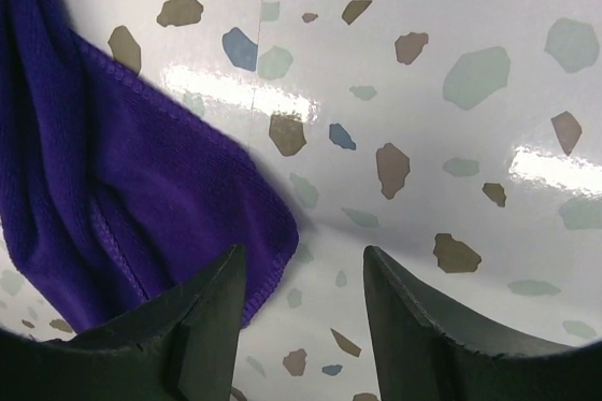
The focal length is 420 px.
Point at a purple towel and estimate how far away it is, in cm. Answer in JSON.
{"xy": [123, 194], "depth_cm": 18.7}
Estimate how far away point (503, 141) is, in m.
0.134
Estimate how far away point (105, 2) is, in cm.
15.6
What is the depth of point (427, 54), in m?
0.130
